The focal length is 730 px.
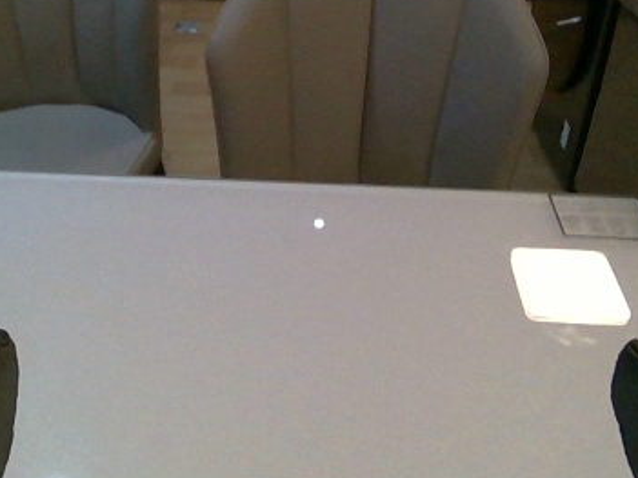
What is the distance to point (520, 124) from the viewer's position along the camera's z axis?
36.43 inches

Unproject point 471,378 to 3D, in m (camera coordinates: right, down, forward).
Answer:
(0.118, 0.109, 0.587)

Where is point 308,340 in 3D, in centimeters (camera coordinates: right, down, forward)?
(-1.0, 8.4, 61.0)

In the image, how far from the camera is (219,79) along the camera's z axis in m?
0.951

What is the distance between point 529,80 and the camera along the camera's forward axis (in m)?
0.901

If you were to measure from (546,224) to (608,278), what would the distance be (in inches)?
3.78

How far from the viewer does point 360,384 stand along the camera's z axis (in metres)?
0.574

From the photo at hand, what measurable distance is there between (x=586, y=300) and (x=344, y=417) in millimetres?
261

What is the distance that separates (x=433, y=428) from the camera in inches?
21.41

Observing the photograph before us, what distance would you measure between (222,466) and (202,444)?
24 mm

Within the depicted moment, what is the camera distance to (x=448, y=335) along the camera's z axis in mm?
625

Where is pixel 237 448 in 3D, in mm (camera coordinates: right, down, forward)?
(-59, 148, 518)

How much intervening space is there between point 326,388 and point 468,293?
17.5cm

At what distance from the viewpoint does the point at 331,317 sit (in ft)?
2.080

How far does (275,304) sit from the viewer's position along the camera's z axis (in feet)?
2.118

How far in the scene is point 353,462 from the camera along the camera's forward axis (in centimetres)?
51.5
